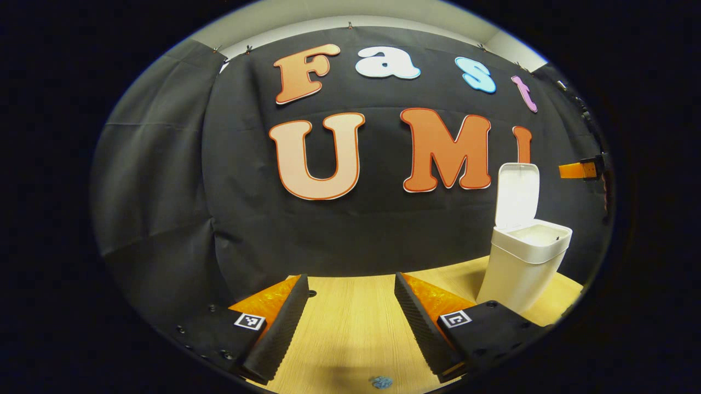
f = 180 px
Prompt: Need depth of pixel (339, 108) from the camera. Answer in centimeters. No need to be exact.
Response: 51 centimeters, roughly.

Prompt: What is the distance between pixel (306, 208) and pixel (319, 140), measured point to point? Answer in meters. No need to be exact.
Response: Approximately 0.26 meters.

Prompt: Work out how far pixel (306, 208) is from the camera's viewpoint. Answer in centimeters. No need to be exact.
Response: Maybe 58 centimeters.

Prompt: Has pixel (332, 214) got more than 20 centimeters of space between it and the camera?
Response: yes

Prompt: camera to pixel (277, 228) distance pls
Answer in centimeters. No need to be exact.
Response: 63 centimeters or so.

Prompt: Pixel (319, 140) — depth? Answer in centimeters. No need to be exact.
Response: I'd estimate 55 centimeters.

